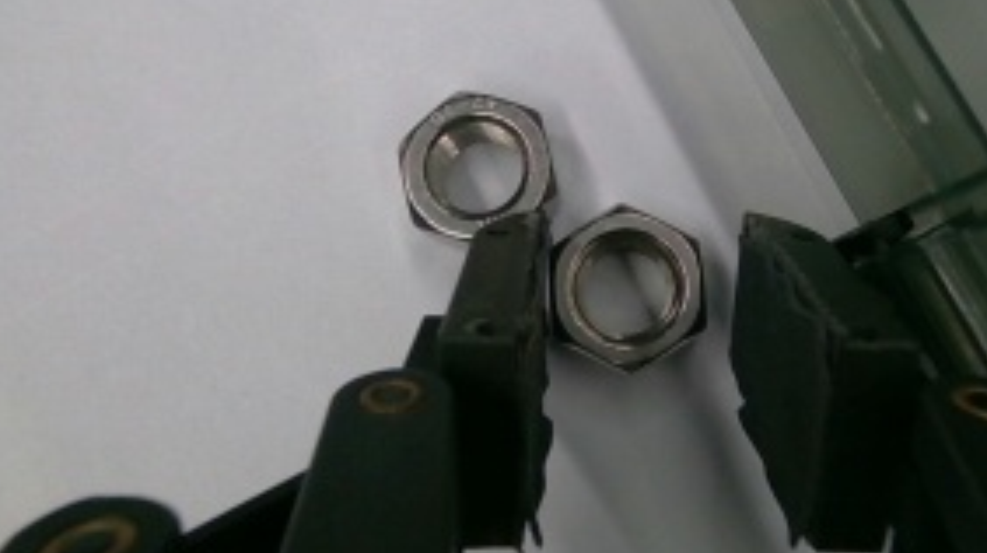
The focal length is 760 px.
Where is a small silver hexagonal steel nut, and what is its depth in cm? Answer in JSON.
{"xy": [477, 120], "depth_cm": 10.8}
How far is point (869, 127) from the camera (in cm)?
11.3
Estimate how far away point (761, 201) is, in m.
0.113
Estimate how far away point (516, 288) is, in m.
0.075
